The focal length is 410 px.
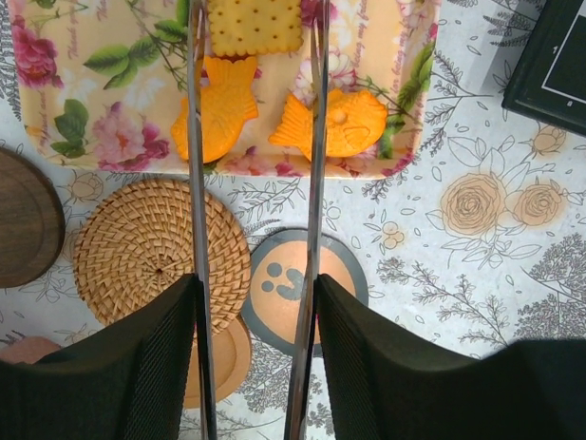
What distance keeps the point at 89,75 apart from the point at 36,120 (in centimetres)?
3.7

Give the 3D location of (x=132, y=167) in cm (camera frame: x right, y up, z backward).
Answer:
(-8.7, 2.8, -21.6)

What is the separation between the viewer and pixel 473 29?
228mm

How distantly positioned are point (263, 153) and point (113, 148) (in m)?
0.085

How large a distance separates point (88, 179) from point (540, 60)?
25.3 centimetres

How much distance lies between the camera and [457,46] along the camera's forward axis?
9.05 inches

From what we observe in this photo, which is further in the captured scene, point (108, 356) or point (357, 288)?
point (357, 288)

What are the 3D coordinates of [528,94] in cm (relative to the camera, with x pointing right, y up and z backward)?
(12.1, 6.5, -21.9)

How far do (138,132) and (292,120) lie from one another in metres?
0.087

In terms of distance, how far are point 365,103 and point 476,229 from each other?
0.364 feet

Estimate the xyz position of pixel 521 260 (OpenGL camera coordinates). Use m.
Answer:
(0.146, -0.026, -0.270)

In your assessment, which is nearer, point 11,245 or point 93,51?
point 93,51

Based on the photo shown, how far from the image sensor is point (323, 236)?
0.827 ft

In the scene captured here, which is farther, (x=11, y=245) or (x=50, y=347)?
(x=50, y=347)

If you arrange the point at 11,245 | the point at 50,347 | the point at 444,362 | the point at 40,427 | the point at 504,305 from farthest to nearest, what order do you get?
the point at 504,305 → the point at 50,347 → the point at 11,245 → the point at 444,362 → the point at 40,427

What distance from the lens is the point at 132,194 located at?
0.761 ft

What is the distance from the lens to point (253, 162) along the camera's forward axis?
0.227 metres

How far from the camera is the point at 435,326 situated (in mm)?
279

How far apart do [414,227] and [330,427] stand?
0.521ft

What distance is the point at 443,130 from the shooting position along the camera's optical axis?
0.242m

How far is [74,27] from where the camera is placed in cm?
20.7

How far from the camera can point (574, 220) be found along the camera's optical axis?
264 mm

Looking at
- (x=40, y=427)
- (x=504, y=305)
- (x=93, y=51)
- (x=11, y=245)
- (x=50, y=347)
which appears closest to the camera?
(x=40, y=427)
